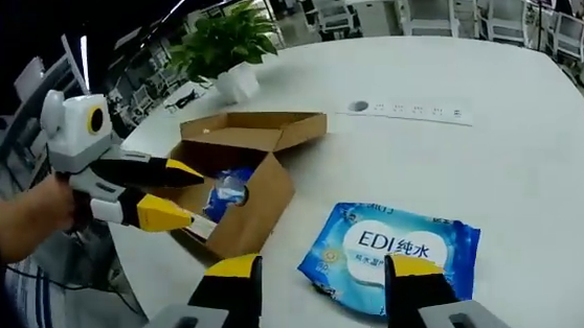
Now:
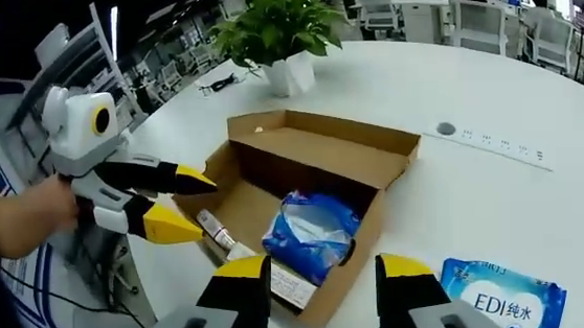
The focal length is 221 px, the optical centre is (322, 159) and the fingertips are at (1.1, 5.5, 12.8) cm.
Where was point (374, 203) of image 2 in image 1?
[264, 162]
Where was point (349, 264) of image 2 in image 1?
[246, 206]
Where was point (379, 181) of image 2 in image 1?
[273, 148]
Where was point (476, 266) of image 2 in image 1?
[362, 208]
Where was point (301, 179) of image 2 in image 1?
[233, 160]
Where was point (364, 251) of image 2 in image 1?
[274, 206]
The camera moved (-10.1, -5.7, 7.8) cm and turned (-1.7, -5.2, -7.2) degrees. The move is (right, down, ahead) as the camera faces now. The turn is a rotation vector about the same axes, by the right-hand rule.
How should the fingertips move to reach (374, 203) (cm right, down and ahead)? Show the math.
In image 1: (264, 162)
Lens distortion: small
With the camera's turn undone = (264, 162) rotated by (1.7, 5.2, 7.2) degrees = (285, 150)
Disparity in x = 285 - 374 = -89 px
Pixels from centre = 285 - 322 = -37 px
Depth = (focal length * move right - pixels from centre * move ahead) / disparity = (221 * (-10.1) - (-37) * 7.8) / (-89) = (-2232.1 - (-288.6)) / (-89) = -1943.5 / (-89) = 21.8 cm
Right of the camera: about 5.3 cm
Down from the camera: about 4.4 cm
From the fingertips = (right, down, depth) - fingertips = (5.3, 4.4, 21.8) - (1.1, 5.5, 12.8) = (4.2, -1.1, 9.0) cm
Between the fingers? no
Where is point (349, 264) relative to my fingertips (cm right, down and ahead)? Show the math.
In image 1: (246, 206)
Lens distortion: too large to triangulate
Depth by eye: about 19.3 cm
Right of the camera: about 2.5 cm
Down from the camera: about 10.1 cm
From the fingertips = (right, down, depth) - fingertips = (2.5, 10.1, 19.3) - (1.1, 5.5, 12.8) = (1.4, 4.6, 6.5) cm
Between the fingers? no
